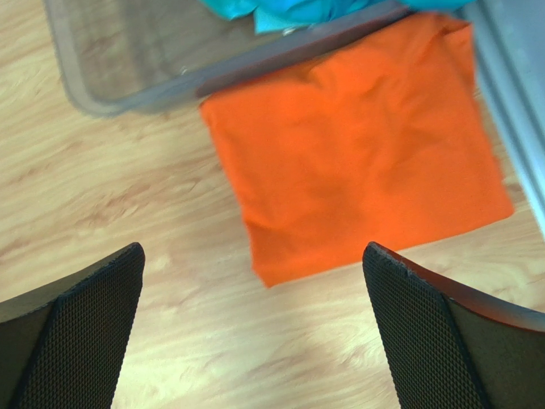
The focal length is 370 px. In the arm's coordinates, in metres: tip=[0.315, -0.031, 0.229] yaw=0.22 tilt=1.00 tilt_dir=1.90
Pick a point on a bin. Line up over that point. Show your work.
Bin: pixel (73, 72)
Going straight down, the gripper lands at: (296, 244)
Error right in the image ≈ -0.187 m
Error up in the image ≈ 0.153 m
Image right, in the arm's axes = (cos(yaw), sin(yaw)) = (cos(0.22), sin(0.22)) = (0.976, 0.218)
Image up, in the arm's axes = (-sin(yaw), cos(yaw)) = (-0.218, 0.976)
Move = error right × image right + error up × image up = -0.187 × (0.976, 0.218) + 0.153 × (-0.218, 0.976) = (-0.216, 0.109) m
New position = tip + move = (0.315, -0.031) + (-0.216, 0.109) = (0.099, 0.078) m
Length of the move = √((-0.216)² + 0.109²) = 0.242 m
Lined up already (within 0.02 m)? 0.242 ≥ 0.02, so no
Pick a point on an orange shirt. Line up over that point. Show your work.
Orange shirt: pixel (359, 162)
Going straight down, the gripper lands at: (296, 244)
Error right in the image ≈ 0.060 m
Error up in the image ≈ 0.075 m
Image right, in the arm's axes = (cos(yaw), sin(yaw)) = (cos(0.22), sin(0.22)) = (0.976, 0.218)
Image up, in the arm's axes = (-sin(yaw), cos(yaw)) = (-0.218, 0.976)
Move = error right × image right + error up × image up = 0.060 × (0.976, 0.218) + 0.075 × (-0.218, 0.976) = (0.042, 0.086) m
New position = tip + move = (0.315, -0.031) + (0.042, 0.086) = (0.357, 0.055) m
Length of the move = √(0.042² + 0.086²) = 0.096 m
Lined up already (within 0.02 m)? 0.096 ≥ 0.02, so no
